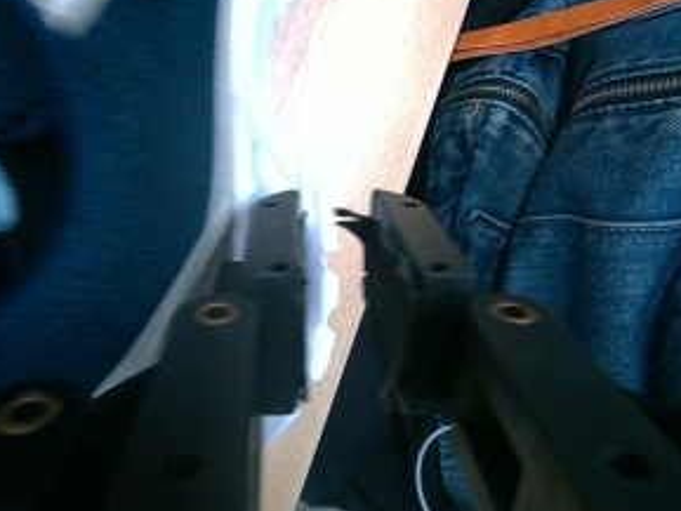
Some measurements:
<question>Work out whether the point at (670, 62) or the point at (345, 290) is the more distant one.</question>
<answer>point at (670, 62)</answer>
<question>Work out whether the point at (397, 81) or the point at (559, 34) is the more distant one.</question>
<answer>point at (559, 34)</answer>
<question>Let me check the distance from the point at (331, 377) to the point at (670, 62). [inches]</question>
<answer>7.9</answer>
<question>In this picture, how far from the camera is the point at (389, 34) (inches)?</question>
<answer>7.7</answer>
